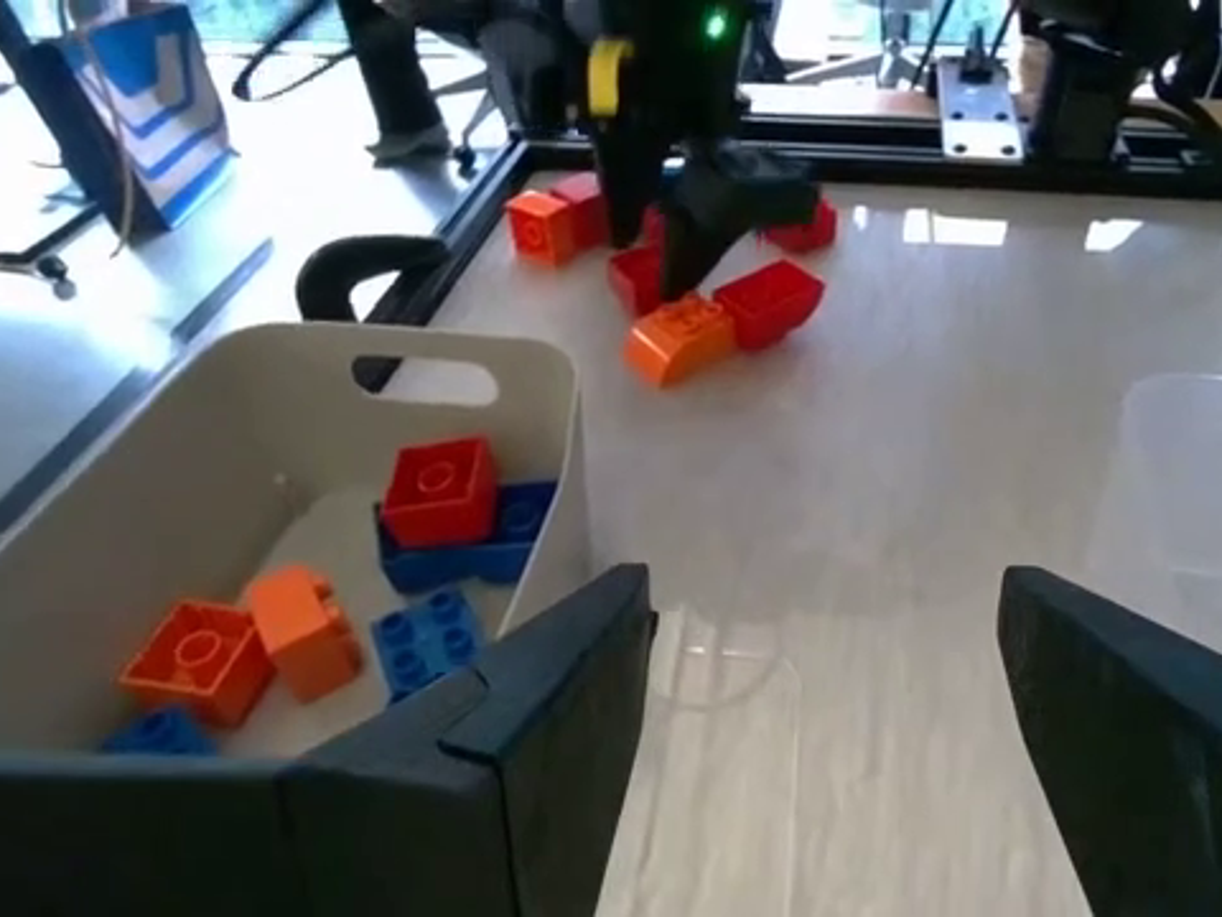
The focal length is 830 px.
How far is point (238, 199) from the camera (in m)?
2.483
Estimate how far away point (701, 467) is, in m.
0.354
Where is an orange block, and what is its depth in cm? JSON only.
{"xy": [309, 645], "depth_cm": 25.8}
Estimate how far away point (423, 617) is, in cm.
27.3
